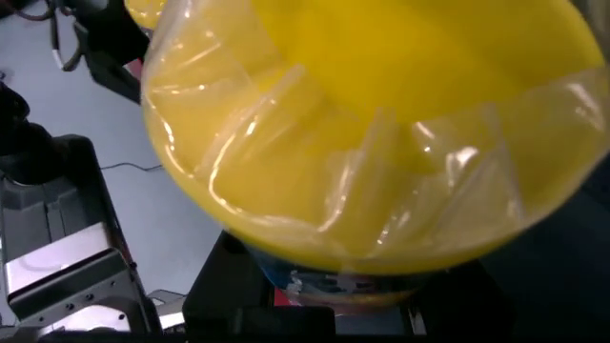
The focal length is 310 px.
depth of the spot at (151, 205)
Approximately 139.4 cm.
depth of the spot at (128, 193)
Approximately 145.7 cm.
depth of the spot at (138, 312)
Approximately 45.2 cm.
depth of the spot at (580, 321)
Approximately 25.2 cm.
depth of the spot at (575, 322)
Approximately 25.2 cm.
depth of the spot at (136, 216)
Approximately 138.2 cm.
